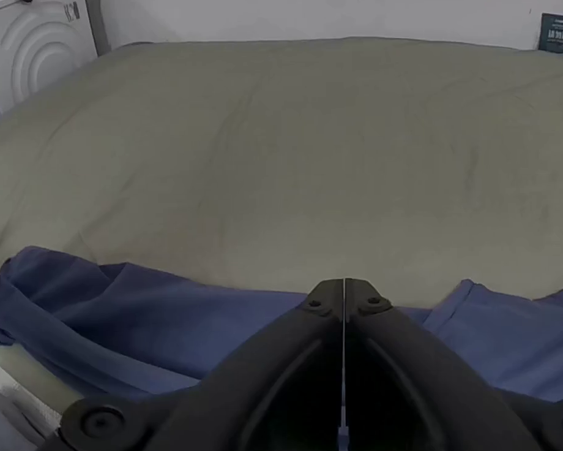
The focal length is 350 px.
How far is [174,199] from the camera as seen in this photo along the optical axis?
0.461m

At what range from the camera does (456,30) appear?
0.922 meters

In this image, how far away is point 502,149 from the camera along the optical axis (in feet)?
1.439

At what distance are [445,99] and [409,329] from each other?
621 mm

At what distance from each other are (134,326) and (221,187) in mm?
253

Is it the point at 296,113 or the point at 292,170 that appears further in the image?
the point at 296,113

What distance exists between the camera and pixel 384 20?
979 millimetres

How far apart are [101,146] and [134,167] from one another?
132 millimetres

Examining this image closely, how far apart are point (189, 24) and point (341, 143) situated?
106.3 cm

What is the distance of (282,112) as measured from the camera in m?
0.606

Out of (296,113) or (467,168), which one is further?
(296,113)

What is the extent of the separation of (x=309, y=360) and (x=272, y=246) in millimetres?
303

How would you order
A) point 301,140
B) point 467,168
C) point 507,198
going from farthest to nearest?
point 301,140 > point 467,168 > point 507,198

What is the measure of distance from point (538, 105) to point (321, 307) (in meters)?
0.680

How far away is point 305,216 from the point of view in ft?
1.344

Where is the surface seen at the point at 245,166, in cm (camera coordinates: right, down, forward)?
(-5.2, -8.2, 49.7)

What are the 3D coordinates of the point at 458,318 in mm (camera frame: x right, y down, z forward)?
(140, 84, 260)

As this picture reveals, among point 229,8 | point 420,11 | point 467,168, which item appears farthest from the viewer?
point 229,8

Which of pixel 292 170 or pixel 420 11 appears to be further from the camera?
pixel 420 11

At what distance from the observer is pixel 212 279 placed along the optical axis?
1.186ft

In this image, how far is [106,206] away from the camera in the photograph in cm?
46.6

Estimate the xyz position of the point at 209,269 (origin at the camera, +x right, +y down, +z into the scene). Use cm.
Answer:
(-7.6, 4.9, 37.0)

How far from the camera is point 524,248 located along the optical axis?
316 mm
